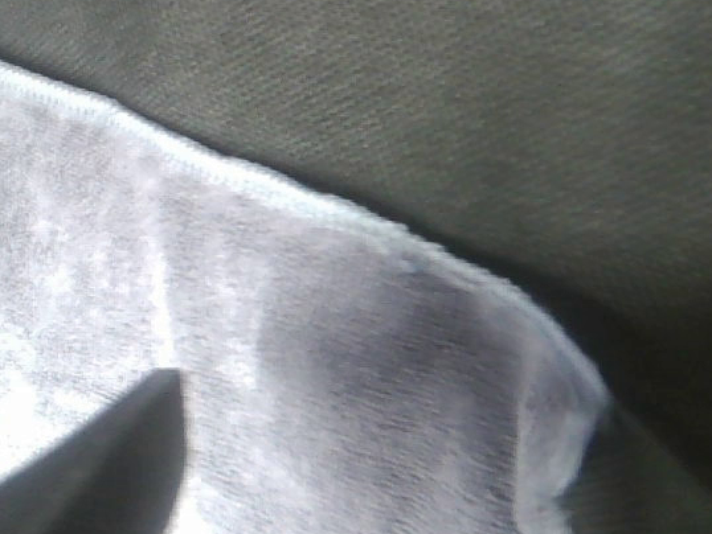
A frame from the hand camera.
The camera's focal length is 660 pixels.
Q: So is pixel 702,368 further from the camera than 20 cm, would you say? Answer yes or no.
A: no
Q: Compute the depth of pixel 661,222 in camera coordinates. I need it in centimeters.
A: 11.0 cm or so.
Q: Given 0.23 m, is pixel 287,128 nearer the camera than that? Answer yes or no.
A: yes
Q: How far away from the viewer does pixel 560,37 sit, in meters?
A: It's roughly 0.111 m from the lens.
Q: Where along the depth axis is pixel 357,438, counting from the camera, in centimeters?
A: It's 13.9 cm away.
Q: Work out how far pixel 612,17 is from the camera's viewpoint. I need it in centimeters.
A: Close to 10.7 cm.
